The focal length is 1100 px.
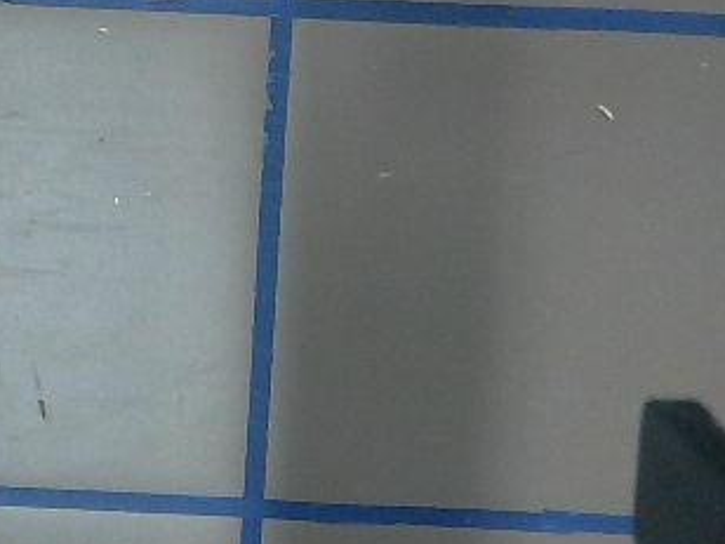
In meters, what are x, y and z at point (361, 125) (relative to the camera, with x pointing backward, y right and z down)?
(-0.498, 0.000, -0.066)

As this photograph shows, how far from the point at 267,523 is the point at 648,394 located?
0.624 feet

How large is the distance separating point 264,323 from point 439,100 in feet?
0.429

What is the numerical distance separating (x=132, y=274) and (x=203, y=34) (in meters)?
0.116

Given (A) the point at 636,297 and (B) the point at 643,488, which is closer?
(B) the point at 643,488

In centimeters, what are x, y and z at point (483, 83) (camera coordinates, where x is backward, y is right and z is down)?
(-49.9, 5.4, -8.5)

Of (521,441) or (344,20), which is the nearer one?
(344,20)

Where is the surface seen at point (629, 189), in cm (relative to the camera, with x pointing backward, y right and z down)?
(-51.9, 12.1, -3.8)

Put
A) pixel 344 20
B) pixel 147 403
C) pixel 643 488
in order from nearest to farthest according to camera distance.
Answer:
pixel 643 488 → pixel 344 20 → pixel 147 403

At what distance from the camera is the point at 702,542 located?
0.435 feet

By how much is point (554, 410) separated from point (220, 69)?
22.5cm

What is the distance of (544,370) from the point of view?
1.763ft

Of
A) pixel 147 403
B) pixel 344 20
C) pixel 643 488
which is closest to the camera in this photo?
pixel 643 488

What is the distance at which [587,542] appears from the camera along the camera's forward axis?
1.844 feet

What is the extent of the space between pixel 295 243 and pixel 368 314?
48 millimetres

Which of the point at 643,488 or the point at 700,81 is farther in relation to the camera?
the point at 700,81

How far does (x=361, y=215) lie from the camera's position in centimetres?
50.9

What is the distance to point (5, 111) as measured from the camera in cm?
47.9

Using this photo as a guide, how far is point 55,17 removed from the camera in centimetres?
47.1

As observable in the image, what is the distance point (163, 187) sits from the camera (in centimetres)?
49.6

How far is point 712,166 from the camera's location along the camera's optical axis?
0.521 m

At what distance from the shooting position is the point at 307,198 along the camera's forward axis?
0.504 metres

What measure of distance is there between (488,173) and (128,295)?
0.574ft
